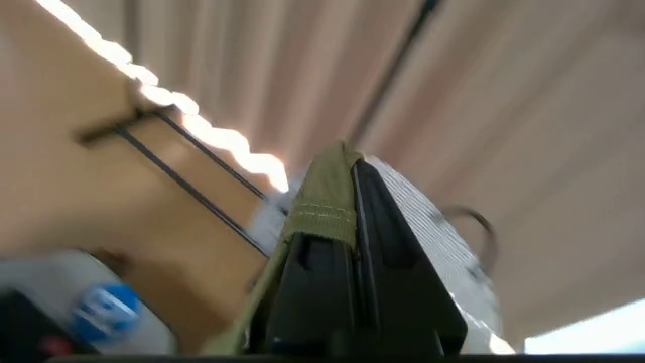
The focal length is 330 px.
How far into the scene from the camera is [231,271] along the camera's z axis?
876mm

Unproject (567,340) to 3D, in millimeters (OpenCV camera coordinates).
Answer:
(658, 421, 865)

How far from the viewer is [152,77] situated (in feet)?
3.920

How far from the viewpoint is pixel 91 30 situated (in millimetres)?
1180

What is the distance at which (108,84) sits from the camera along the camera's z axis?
1.128 meters

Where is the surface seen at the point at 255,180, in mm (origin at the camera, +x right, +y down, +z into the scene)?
(-221, -6, 1088)

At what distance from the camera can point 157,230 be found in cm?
88.9

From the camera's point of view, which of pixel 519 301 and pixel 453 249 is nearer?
pixel 453 249

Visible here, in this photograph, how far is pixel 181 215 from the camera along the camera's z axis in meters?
0.936

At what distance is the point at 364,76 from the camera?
857mm

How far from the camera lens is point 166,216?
92.1 cm

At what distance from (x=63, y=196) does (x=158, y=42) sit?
1.844ft

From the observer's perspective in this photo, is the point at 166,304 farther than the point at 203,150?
No

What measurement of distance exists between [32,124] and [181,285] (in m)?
0.682

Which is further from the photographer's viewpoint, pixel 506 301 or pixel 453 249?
pixel 506 301

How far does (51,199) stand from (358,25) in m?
0.916

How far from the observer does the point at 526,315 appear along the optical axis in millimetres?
1024

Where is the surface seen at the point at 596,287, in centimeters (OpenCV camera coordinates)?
(72.5, 27.8, 85.5)

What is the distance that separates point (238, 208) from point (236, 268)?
7.88 inches

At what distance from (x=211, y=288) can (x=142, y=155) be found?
48.4 cm

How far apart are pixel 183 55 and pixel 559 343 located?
1403 millimetres
